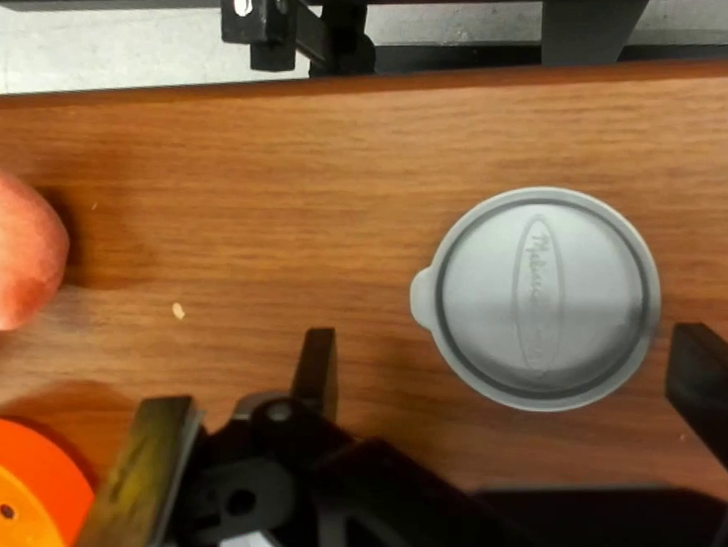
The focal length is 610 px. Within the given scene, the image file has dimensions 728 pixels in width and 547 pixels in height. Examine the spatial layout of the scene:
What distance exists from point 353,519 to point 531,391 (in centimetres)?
10.4

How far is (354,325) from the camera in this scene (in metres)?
0.199

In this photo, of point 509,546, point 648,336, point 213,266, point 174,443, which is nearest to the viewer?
point 509,546

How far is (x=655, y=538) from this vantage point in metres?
0.083

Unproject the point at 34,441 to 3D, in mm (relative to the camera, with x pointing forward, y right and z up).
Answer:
(226, -118, -60)

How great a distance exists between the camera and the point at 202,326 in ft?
0.710

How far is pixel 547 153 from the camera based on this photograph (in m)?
0.173

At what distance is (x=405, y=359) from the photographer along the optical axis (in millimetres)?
196

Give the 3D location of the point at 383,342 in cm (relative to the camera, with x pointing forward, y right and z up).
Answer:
(19.7, 0.6, -2.2)

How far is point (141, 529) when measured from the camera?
0.283ft

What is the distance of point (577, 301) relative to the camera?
173 millimetres

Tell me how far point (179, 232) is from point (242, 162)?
34 millimetres

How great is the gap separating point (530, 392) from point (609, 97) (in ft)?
0.285

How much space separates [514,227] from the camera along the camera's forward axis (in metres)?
0.176

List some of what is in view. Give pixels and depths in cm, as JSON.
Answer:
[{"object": "lid", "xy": [545, 275], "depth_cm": 17.5}]

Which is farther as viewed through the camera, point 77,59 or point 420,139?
point 77,59

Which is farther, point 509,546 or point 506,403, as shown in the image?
point 506,403

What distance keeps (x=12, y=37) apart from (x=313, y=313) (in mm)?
1133
